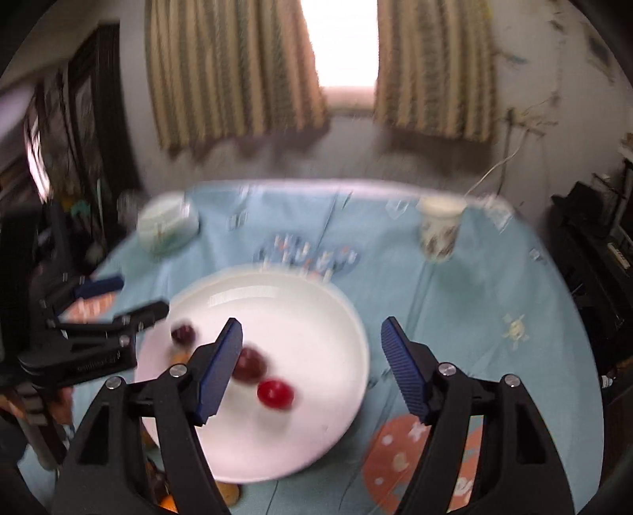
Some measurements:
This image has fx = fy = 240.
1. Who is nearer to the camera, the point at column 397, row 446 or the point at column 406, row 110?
Between the point at column 397, row 446 and the point at column 406, row 110, the one more in the foreground is the point at column 397, row 446.
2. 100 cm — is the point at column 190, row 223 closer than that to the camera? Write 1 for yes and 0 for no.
1
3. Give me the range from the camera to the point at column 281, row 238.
As far as I can tell, the point at column 281, row 238 is 41.9 cm from the camera.
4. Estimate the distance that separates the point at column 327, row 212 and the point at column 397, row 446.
The distance of the point at column 327, row 212 from the point at column 397, row 446 is about 39.6 cm.
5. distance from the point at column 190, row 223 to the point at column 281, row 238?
Going straight from the point at column 190, row 223 to the point at column 281, row 238 covers 18.3 cm.
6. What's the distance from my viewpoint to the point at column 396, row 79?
The z-distance from the camera to the point at column 396, row 79 is 62.3 cm.
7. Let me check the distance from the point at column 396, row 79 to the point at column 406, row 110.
The point at column 396, row 79 and the point at column 406, row 110 are 11.7 cm apart.
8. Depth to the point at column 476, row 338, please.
The point at column 476, row 338 lies at roughly 22.4 cm from the camera.
